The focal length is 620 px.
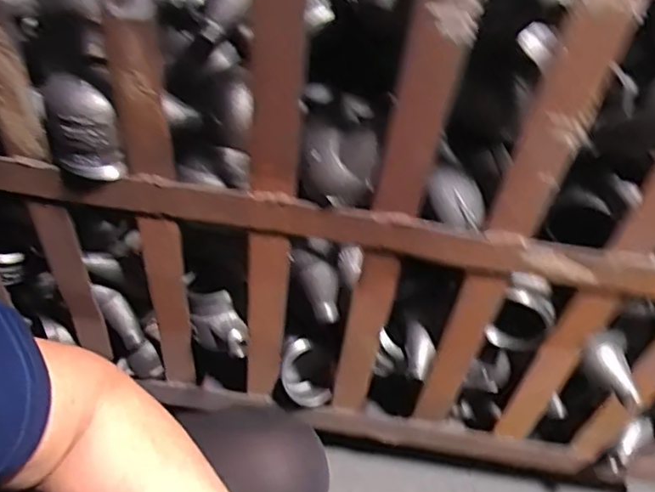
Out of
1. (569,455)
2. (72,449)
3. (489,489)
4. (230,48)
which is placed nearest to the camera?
(72,449)

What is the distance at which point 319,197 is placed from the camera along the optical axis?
1.768 feet

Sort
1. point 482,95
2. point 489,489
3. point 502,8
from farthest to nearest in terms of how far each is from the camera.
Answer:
1. point 489,489
2. point 482,95
3. point 502,8

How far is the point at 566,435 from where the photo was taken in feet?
2.58

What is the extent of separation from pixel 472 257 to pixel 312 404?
12.53 inches

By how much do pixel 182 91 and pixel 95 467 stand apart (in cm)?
33.9

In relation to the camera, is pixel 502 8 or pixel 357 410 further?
pixel 357 410

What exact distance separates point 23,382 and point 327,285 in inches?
14.14

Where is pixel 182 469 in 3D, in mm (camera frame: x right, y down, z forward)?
(-86, 132, 359)

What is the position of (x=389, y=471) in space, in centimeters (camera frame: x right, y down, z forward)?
(9.2, 33.4, 91.7)

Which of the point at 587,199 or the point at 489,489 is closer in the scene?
the point at 587,199

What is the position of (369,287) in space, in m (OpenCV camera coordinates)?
(0.043, 0.043, 0.635)

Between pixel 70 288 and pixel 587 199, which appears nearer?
pixel 587 199

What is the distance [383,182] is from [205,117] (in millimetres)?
170

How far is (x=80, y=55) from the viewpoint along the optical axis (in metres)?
0.52

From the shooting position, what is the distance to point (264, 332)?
68.0cm

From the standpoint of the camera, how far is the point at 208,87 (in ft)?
1.81

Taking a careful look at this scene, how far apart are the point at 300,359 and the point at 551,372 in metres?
0.30

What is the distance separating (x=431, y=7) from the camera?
407mm

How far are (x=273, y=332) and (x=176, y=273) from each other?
0.14 metres

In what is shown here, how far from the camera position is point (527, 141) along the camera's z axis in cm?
47.3

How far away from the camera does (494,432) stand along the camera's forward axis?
79.0 centimetres

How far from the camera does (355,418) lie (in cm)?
80.2
